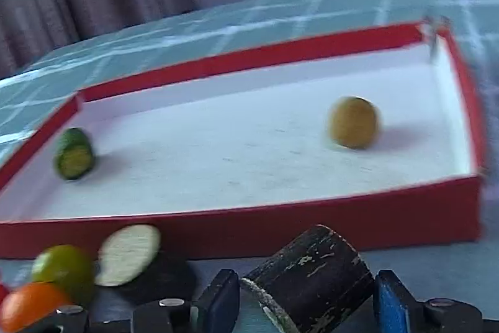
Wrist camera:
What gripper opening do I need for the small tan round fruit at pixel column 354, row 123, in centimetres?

2.8 centimetres

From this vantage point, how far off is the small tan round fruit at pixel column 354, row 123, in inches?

10.0 inches

